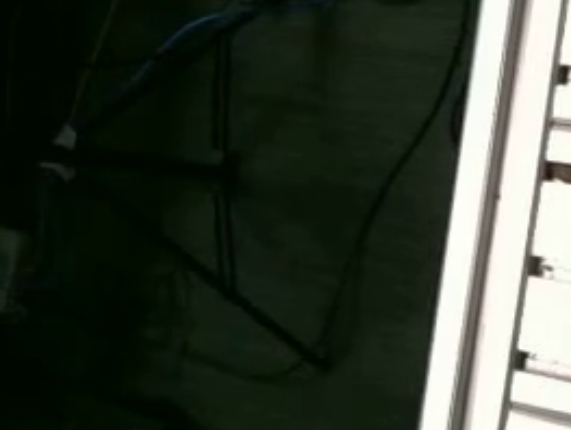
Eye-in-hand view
Q1. Looking at this photo, is the floor at (20, 209) or the surface at (543, 7) farther from where the picture was taken? Answer in a sentence.
A1. From the camera's viewpoint, the farther of the floor at (20, 209) and the surface at (543, 7) is the floor at (20, 209).

Q2. Taking 500 millimeters as the threshold, is the surface at (335, 74) beyond it from the camera?
A2. Yes

Q3. How far is the surface at (389, 229) located from the floor at (20, 209)? (in millimetres) Roughly is fine. Answer in a sentence.
A3. The vector from the surface at (389, 229) to the floor at (20, 209) has a length of 593 millimeters.

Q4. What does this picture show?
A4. It shows a very dark area with black bars or legs and some cables, next to a bright white slatted object along the right side.

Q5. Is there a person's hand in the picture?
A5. No, there is no hand in view.

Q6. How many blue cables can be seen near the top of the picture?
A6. At least one

Q7. How far back from the lens is the surface at (222, 235)? (in millimetres) Roughly is fine. Answer in a sentence.
A7. From the lens, the surface at (222, 235) is about 1128 millimeters away.

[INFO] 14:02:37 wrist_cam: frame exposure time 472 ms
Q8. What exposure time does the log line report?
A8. The log line reports an exposure time of 472 ms.

